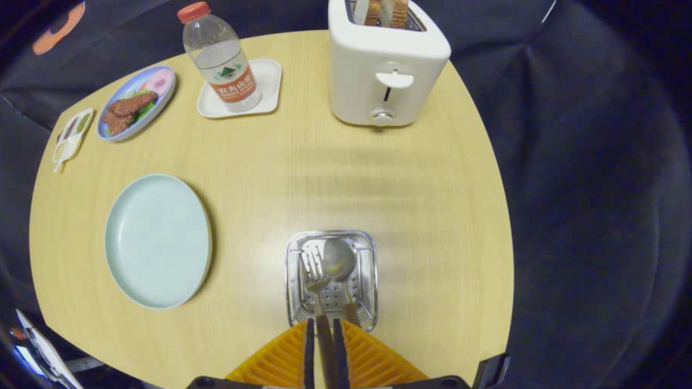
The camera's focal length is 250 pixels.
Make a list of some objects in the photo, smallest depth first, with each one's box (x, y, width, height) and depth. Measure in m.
- light blue plate: [105, 174, 106, 136]; 0.292 m
- blue food plate: [97, 65, 80, 76]; 0.329 m
- white square plate: [197, 59, 84, 59]; 0.343 m

